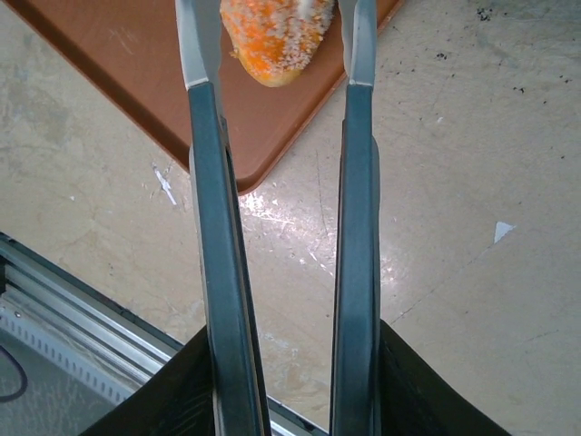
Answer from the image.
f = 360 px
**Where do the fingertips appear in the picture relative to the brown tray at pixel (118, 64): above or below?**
In the picture, the fingertips are below the brown tray at pixel (118, 64).

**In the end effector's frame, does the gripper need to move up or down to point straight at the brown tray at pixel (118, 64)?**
Move up.

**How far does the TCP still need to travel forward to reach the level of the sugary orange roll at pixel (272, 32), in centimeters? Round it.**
Still 12cm.

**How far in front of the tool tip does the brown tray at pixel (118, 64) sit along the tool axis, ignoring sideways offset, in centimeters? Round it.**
About 21cm along the axis.

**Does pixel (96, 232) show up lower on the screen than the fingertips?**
No.

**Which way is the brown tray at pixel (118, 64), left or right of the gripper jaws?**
Easy: left.

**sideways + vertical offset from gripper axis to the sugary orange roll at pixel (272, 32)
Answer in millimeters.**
The gripper should go 12mm left and 72mm up.

